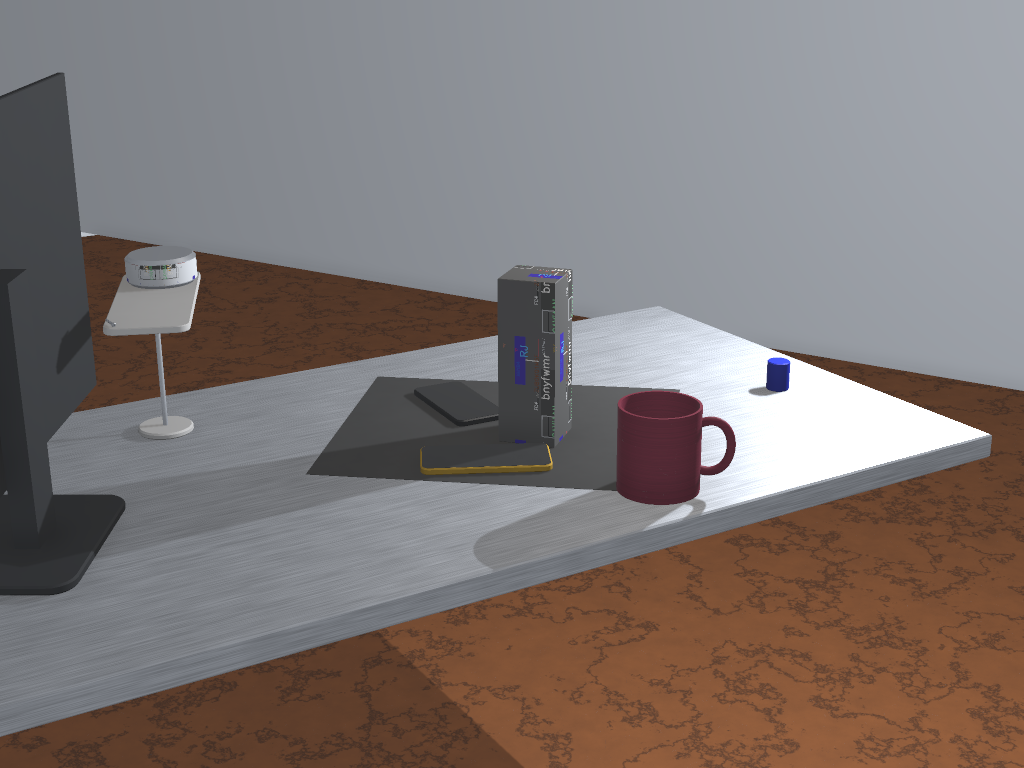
How far off is pixel <695, 216> from whoever took this picture?
4.57 m.

Camera-to-can at <161, 267> range?
1.75 m.

the depth at the phone at <458, 403>?
1.84 m.

What is the depth value of pixel <74, 529>?
1.49 m.

Figure out whether pixel <993, 638> or the mug at <664, 447> is nearer the camera.
The mug at <664, 447>.

am i right that pixel <528, 451> is further from camera than pixel <162, 335>
(Y/N)
N.

Please tell me the depth of pixel <101, 743> as seen from the camera.
2.48 m.

